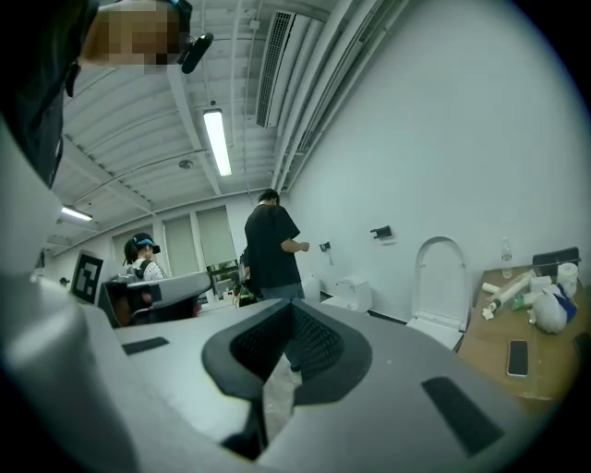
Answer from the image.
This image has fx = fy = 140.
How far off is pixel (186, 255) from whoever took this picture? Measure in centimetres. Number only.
290.1
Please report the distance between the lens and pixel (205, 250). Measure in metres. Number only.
3.014
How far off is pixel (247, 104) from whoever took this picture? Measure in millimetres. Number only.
1353
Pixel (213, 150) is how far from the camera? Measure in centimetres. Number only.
154.4
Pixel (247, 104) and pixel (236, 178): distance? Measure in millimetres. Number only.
1763
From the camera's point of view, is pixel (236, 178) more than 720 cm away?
No
